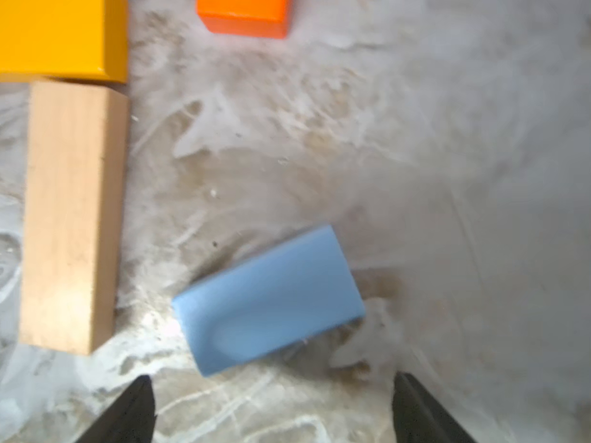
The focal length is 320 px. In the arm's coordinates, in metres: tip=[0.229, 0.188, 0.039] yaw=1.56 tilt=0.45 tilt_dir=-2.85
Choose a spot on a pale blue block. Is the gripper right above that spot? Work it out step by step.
Pale blue block: at (268, 293)
Spot straight below the gripper: (287, 349)
Offset right in the image ≈ -0.004 m
Offset up in the image ≈ 0.024 m
Image right, in the arm's axes = (cos(yaw), sin(yaw)) = (cos(1.56), sin(1.56)) = (0.011, 1.000)
Image up, in the arm's axes = (-sin(yaw), cos(yaw)) = (-1.000, 0.011)
Move = offset right × image right + offset up × image up = -0.004 × (0.011, 1.000) + 0.024 × (-1.000, 0.011) = (-0.024, -0.004) m
New position = tip + move = (0.229, 0.188) + (-0.024, -0.004) = (0.205, 0.184) m
Length of the move = √((-0.024)² + (-0.004)²) = 0.024 m
Lined up (within 0.02 m)? 0.024 ≥ 0.02, so no
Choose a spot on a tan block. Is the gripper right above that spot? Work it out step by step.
Tan block: at (72, 216)
Spot straight below the gripper: (287, 349)
Offset right in the image ≈ -0.075 m
Offset up in the image ≈ 0.047 m
Image right, in the arm's axes = (cos(yaw), sin(yaw)) = (cos(1.56), sin(1.56)) = (0.011, 1.000)
Image up, in the arm's axes = (-sin(yaw), cos(yaw)) = (-1.000, 0.011)
Move = offset right × image right + offset up × image up = -0.075 × (0.011, 1.000) + 0.047 × (-1.000, 0.011) = (-0.048, -0.074) m
New position = tip + move = (0.229, 0.188) + (-0.048, -0.074) = (0.181, 0.114) m
Length of the move = √((-0.048)² + (-0.074)²) = 0.088 m
Lined up (within 0.02 m)? 0.088 ≥ 0.02, so no
